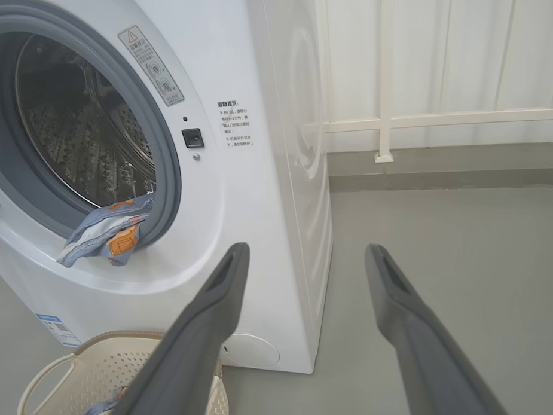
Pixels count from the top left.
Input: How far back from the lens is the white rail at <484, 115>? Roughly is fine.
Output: Roughly 897 mm
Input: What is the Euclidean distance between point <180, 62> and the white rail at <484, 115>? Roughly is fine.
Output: Roughly 1003 mm
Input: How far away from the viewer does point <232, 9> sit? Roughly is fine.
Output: Roughly 241 mm
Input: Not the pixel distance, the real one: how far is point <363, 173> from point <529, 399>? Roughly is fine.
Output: Roughly 729 mm
